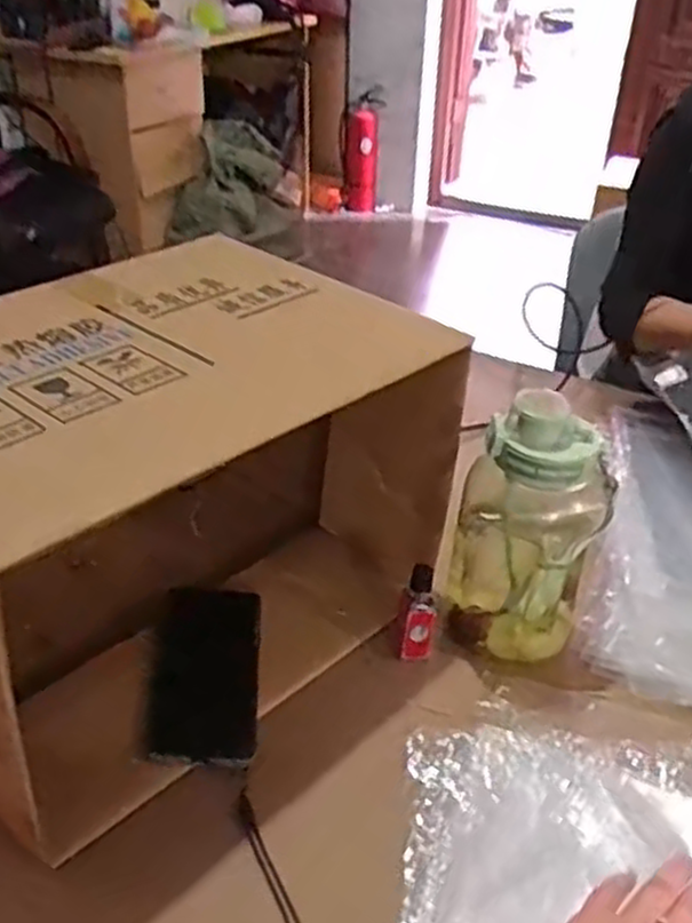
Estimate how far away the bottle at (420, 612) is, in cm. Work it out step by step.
Edges: (423, 563), (415, 661)
Physical size: about 7.9 cm
Size in pixels = sqrt((423 - 415)^2 + (661 - 563)^2) = 98 px
Focal length: about 870 px
Depth = focal length * physical size / size in pixels = 870 * 7.9 / 98 = 70.1 cm
